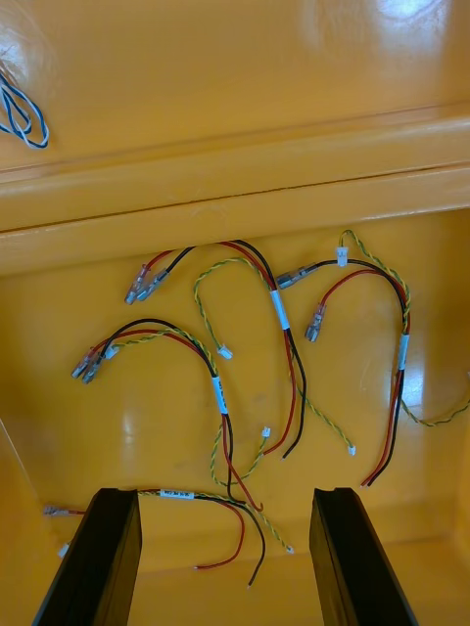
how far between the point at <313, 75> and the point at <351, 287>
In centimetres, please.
The distance of the point at <313, 75> from the point at <351, 287> is about 10.5 centimetres.

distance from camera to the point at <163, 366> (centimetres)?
The scene depth at the point at <163, 366> is 22.9 centimetres.

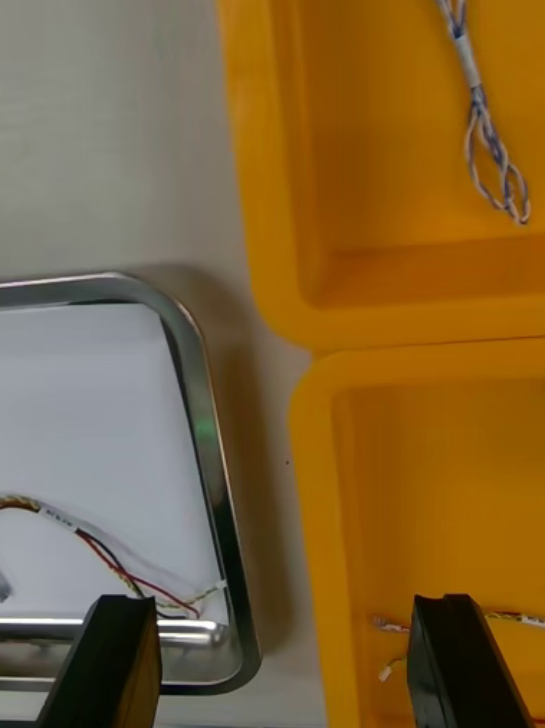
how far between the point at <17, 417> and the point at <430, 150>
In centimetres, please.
The distance of the point at <17, 417> from the point at <430, 150> is about 24.6 centimetres.

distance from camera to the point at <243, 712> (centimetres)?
The scene depth at the point at <243, 712> is 39.3 centimetres.

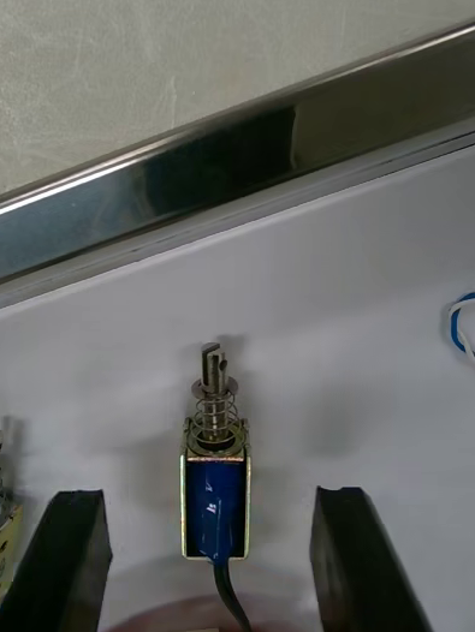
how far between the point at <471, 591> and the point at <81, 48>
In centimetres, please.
The distance of the point at <471, 591> from the point at <81, 48> is about 16.8 centimetres.

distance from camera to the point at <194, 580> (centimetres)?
The scene depth at the point at <194, 580> is 13.3 centimetres.

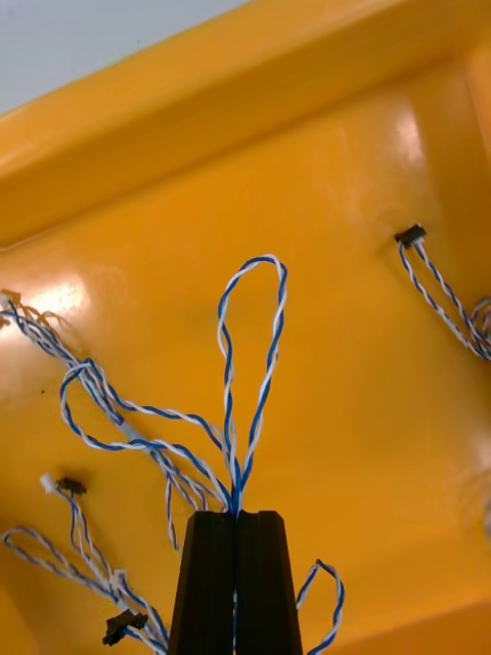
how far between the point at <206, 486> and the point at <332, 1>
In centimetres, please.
The distance of the point at <206, 486> from the point at <332, 1> is about 19.5 centimetres.

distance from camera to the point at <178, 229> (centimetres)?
The scene depth at the point at <178, 229> is 17.8 centimetres.

